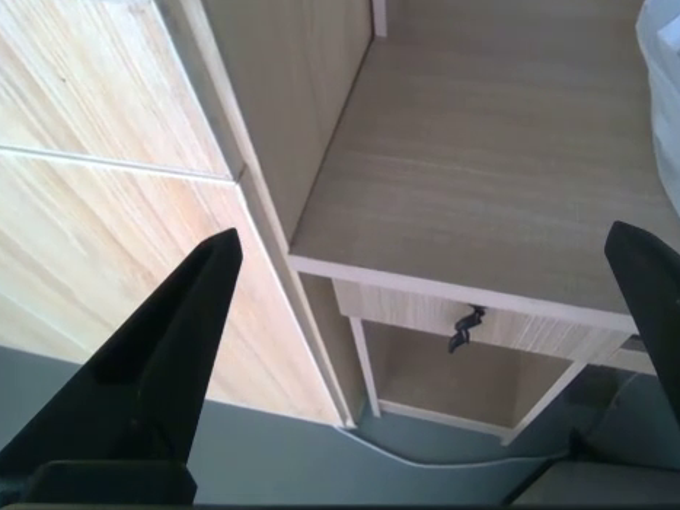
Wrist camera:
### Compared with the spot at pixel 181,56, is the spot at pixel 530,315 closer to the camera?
no

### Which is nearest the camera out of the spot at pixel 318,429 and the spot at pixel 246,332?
Should be the spot at pixel 246,332.

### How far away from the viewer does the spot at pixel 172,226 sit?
It's roughly 0.379 m from the lens.

